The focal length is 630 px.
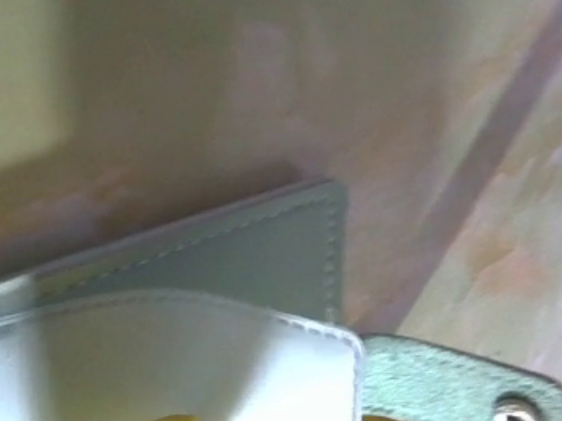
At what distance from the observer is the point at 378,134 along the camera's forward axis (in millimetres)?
126

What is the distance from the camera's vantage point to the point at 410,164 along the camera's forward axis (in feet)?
0.449

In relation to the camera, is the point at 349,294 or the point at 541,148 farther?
the point at 541,148

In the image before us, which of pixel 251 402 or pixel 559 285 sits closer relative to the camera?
pixel 251 402

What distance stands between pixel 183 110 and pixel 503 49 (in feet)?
0.294

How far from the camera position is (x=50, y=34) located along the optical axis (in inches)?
2.97

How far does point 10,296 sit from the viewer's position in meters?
0.078

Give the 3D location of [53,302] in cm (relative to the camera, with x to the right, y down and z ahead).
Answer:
(-3.0, 1.2, 8.2)

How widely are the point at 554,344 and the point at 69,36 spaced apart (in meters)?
0.224

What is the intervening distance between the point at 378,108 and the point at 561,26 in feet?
0.242

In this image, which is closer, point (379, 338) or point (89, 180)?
point (89, 180)

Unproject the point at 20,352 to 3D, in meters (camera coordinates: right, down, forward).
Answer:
(-0.034, 0.018, 0.080)

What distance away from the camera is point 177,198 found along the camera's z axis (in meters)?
0.097

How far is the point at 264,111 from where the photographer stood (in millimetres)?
103

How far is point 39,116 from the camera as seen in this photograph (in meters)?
0.078

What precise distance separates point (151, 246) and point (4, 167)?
0.94 inches

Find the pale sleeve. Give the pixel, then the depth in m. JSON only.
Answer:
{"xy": [122, 355], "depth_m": 0.091}

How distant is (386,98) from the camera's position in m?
0.124
